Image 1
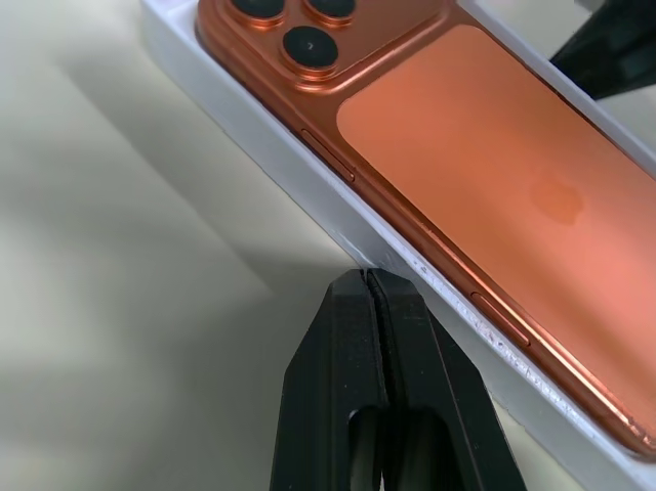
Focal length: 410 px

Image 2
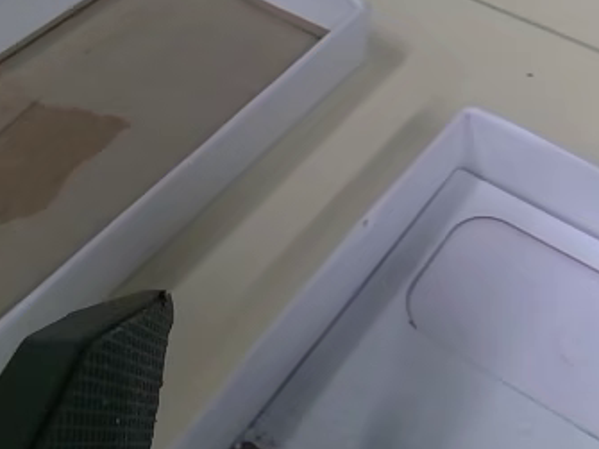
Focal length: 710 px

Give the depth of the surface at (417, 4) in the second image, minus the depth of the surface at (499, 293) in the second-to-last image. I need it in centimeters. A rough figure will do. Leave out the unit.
18
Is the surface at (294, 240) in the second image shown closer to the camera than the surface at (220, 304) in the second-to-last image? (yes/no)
No
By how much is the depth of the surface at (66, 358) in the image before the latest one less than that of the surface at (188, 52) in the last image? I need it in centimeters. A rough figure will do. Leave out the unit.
16
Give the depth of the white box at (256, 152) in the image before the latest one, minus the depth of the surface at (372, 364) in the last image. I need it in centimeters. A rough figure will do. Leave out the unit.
-7
